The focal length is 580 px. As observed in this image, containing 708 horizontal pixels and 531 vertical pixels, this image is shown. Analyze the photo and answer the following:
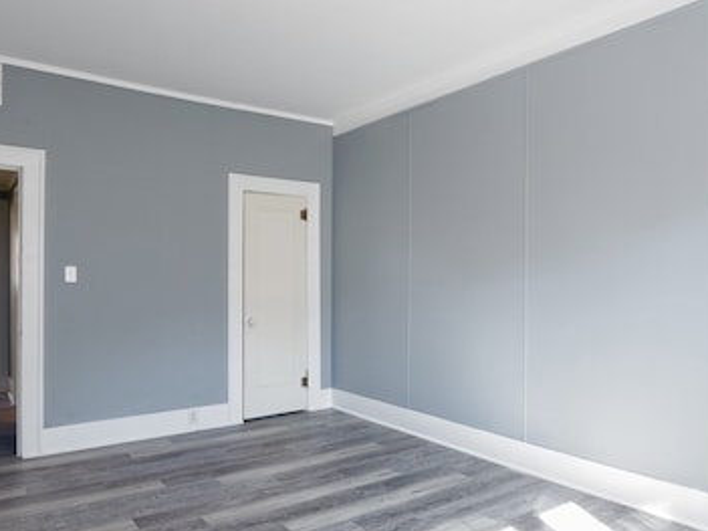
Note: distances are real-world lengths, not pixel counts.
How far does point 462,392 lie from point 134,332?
266 cm

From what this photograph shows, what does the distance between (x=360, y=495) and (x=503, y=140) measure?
2.55 metres

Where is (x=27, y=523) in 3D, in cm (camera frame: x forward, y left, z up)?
(314, 169, -136)

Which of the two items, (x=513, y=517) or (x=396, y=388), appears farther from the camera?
(x=396, y=388)

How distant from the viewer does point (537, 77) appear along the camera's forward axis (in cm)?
376

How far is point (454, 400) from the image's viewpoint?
433cm

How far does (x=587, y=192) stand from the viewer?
134 inches

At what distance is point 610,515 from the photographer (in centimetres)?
293

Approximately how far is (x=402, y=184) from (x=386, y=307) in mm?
1079

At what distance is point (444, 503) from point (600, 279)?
160cm

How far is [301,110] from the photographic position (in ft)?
17.8

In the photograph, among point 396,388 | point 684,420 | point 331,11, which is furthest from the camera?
point 396,388

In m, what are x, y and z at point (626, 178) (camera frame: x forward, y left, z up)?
(3.19, -1.57, 0.49)

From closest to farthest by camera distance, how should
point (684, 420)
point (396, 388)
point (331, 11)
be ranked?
point (684, 420), point (331, 11), point (396, 388)

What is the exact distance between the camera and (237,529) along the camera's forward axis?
2967mm

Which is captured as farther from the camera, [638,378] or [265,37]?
[265,37]

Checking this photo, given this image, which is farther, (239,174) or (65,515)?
(239,174)

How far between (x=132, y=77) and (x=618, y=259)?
3.80 m

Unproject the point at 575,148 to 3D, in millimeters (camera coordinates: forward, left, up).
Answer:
(3494, -1389, 720)

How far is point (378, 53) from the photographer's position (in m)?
4.06

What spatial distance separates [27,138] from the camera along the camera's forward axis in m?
4.48

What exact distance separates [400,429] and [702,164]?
311 centimetres

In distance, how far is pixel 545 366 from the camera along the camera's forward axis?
142 inches
